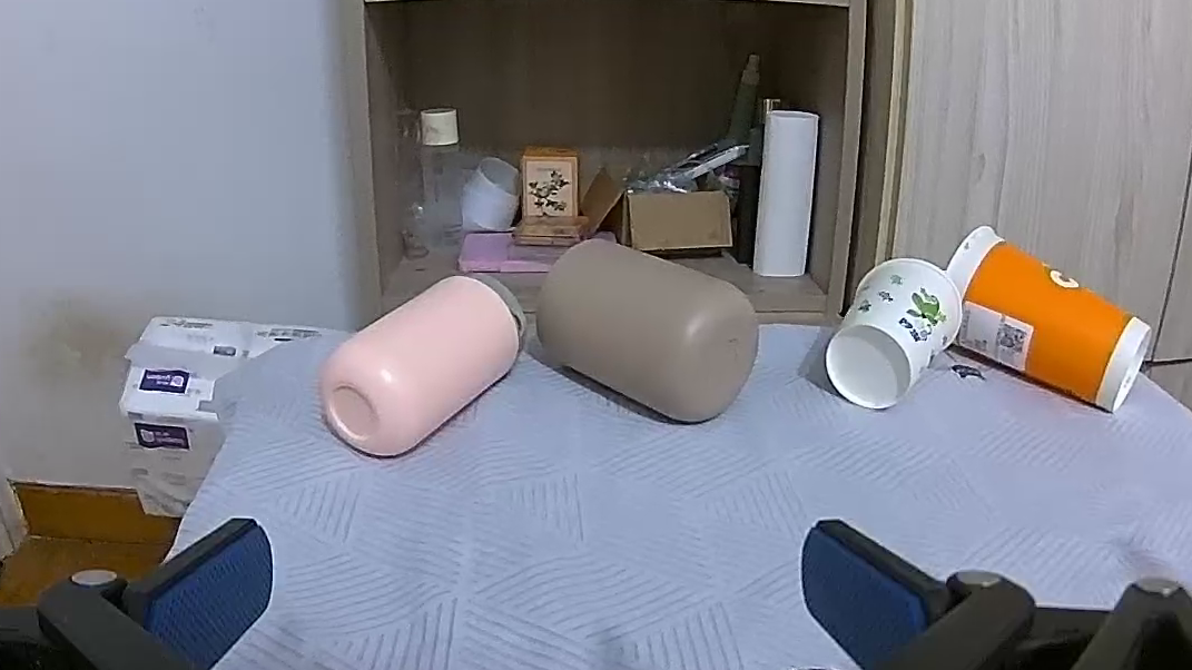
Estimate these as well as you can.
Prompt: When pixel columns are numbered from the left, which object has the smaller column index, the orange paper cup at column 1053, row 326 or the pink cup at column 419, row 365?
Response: the pink cup

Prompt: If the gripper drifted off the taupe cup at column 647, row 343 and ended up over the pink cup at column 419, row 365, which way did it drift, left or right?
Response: left

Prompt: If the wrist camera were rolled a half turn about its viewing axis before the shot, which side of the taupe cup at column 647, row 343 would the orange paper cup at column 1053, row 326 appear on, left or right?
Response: left

